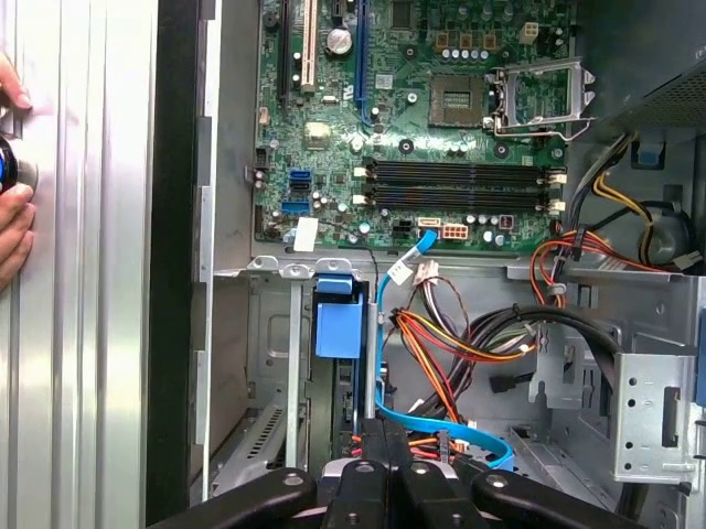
<question>Using depth, how far is the point at column 115, row 274 from the green board at column 408, row 122?</question>
<answer>27.8 centimeters</answer>
<question>Distance from the point at column 40, row 214 to the point at column 585, row 289?</question>
<answer>44.2 centimeters</answer>
<question>Compare the point at column 532, row 461 with the green board at column 408, row 122: which one is closer to the camera?</question>
<answer>the point at column 532, row 461</answer>
<question>Need to know if the point at column 40, row 214 is further from the camera than the point at column 585, row 289.</question>
<answer>yep</answer>
<question>Please tell me the depth of the point at column 115, row 274 as seen from the camera.</question>
<answer>37.3 centimeters</answer>
<question>How far is it from the point at column 275, row 133 over to the point at column 79, row 303?</question>
<answer>22.4 centimeters</answer>
